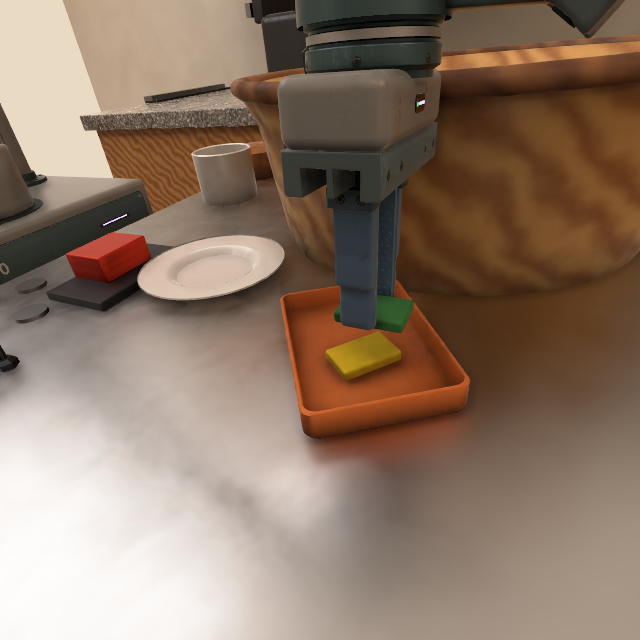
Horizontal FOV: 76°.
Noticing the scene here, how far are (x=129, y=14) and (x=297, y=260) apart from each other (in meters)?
3.13

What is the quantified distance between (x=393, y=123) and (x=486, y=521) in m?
0.18

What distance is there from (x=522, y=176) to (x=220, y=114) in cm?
145.2

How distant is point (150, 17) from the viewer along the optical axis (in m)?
2.57

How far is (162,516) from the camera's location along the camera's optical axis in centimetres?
20.3

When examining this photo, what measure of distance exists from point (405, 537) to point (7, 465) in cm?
23.0

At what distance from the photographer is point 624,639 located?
5.78 inches

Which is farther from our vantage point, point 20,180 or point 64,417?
point 20,180

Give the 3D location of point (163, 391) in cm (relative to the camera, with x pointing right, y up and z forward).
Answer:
(-10.8, -5.0, 28.2)

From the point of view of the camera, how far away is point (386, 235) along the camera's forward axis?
0.25 m

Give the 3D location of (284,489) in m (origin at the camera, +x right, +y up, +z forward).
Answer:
(-0.018, -0.087, 0.210)

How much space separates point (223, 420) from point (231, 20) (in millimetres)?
2828

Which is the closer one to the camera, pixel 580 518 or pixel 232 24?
pixel 580 518

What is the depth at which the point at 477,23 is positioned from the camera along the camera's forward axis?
1.92 metres

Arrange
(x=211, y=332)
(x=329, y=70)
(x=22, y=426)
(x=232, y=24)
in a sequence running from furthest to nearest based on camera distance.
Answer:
1. (x=232, y=24)
2. (x=211, y=332)
3. (x=22, y=426)
4. (x=329, y=70)

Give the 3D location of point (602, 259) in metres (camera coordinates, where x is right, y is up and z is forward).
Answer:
(0.237, 0.051, 0.341)

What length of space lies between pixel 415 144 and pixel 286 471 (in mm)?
183

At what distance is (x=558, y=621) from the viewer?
0.502 feet

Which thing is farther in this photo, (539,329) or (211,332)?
(211,332)

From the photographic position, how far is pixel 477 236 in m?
0.31

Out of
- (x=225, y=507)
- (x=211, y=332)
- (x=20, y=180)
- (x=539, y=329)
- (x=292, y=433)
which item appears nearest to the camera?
(x=225, y=507)

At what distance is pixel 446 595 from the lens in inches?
6.43

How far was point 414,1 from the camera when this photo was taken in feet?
0.52
